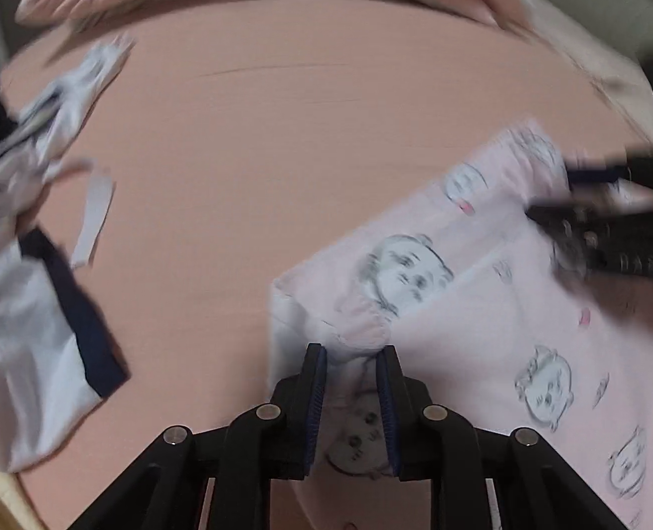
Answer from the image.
* **pixel (335, 365) distance to camera:** 0.116 m
* **pixel (493, 464) depth:** 0.055 m
* **greater camera distance (pixel (434, 166), pixel (443, 56)):** pixel (443, 56)
* **pixel (282, 292) depth estimate:** 0.130 m
* **pixel (334, 154) z distance from camera:** 0.170 m
* **real distance pixel (434, 166) to pixel (334, 154):** 0.060 m
* **pixel (282, 292) → pixel (335, 365) length:** 0.037 m
* **est. distance pixel (443, 56) to pixel (350, 253):** 0.271 m
